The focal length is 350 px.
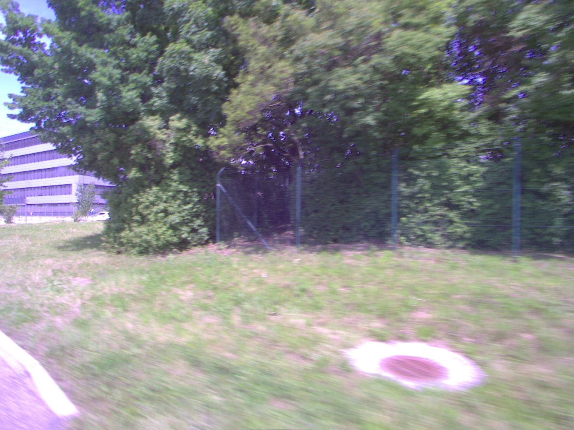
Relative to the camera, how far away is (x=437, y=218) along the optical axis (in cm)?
947

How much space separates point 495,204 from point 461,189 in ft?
2.86

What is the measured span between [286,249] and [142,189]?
191 inches

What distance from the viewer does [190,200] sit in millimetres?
11334

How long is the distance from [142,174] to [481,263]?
917 cm

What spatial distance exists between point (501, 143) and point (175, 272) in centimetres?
812

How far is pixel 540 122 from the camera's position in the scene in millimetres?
8031

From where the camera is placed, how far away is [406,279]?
678 cm

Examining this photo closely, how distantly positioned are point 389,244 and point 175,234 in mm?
6424

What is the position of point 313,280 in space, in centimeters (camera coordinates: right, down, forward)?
(52, 124, 695)

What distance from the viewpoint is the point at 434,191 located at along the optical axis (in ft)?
30.9

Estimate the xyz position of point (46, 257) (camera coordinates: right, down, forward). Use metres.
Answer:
(-7.25, 1.23, 10.45)

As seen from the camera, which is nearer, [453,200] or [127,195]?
[453,200]

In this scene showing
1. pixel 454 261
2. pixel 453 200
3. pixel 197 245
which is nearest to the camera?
pixel 454 261

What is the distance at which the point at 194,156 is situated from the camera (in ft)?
37.4

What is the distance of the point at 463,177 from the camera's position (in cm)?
904

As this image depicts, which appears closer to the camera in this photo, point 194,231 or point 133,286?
point 133,286

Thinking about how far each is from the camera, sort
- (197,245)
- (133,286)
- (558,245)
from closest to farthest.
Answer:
(133,286) → (558,245) → (197,245)

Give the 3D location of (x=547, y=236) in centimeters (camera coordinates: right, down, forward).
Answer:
(616, 49, 848)

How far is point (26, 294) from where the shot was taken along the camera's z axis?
6244 mm

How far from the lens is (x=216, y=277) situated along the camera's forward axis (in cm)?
715

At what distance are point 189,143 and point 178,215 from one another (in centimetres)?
215

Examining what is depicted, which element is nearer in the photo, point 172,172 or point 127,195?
point 127,195
